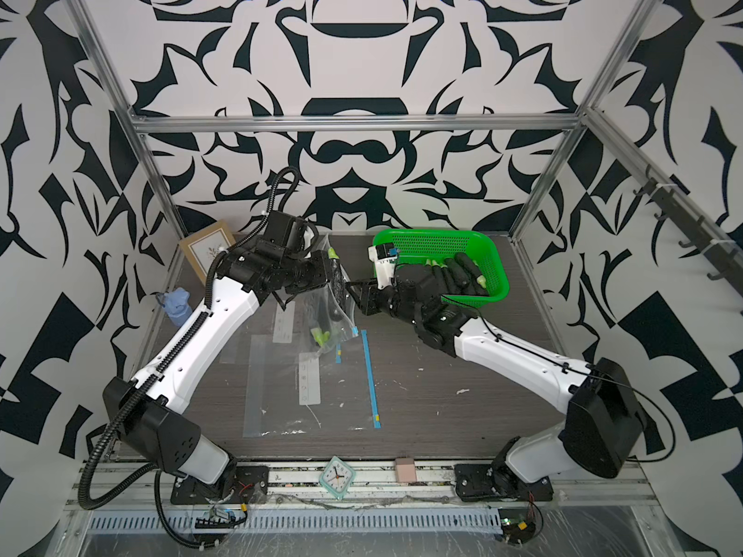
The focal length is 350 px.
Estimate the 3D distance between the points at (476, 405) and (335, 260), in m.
0.494
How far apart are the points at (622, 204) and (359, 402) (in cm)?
78.0
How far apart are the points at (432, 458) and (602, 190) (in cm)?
77.8
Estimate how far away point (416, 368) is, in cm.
92.4
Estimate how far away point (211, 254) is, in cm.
103.1
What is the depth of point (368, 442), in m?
0.816
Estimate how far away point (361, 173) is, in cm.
108.9
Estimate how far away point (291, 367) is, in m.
0.928
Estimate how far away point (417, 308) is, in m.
0.617
